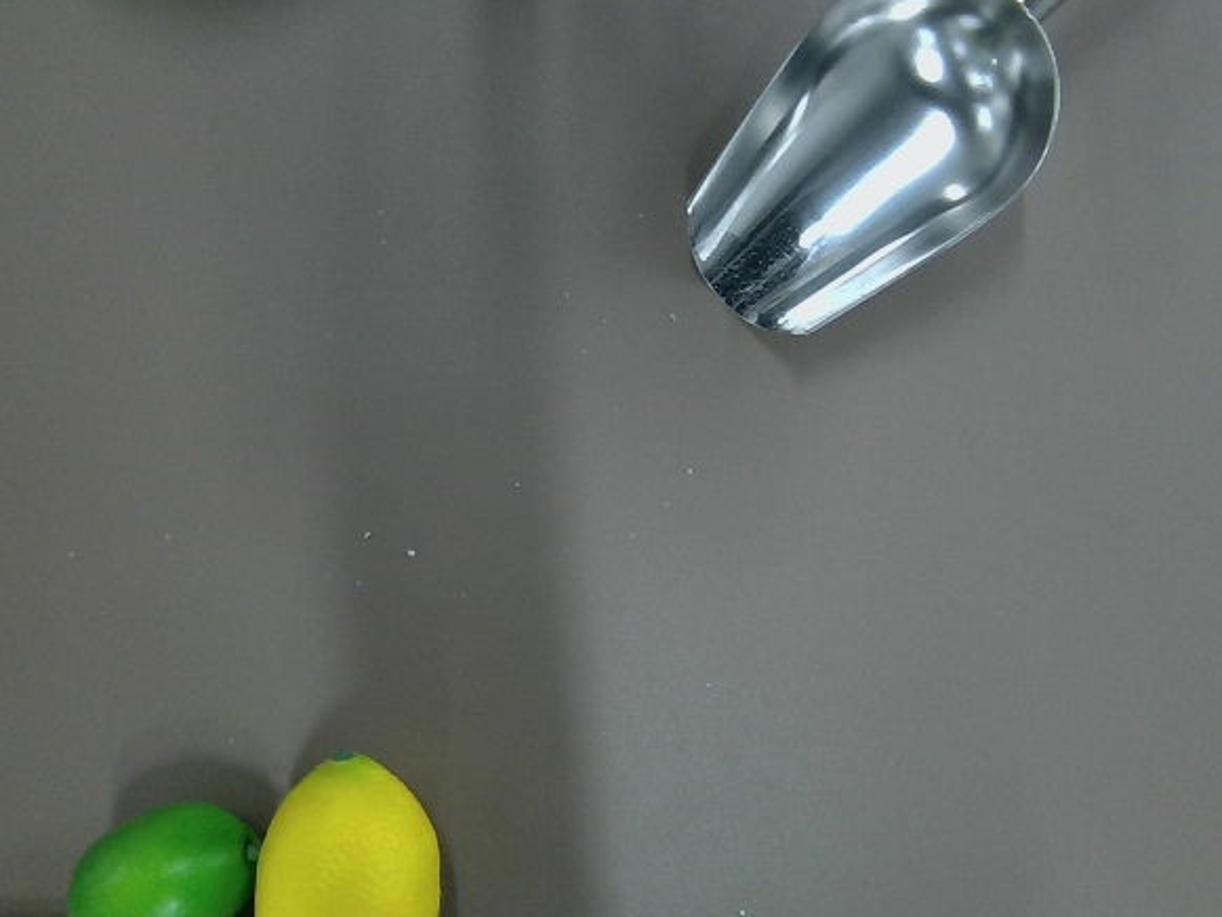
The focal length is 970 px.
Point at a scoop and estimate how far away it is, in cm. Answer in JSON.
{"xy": [905, 123], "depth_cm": 36.4}
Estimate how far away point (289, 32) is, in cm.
39.4
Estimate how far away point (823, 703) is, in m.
0.392
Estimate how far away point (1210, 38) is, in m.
0.384
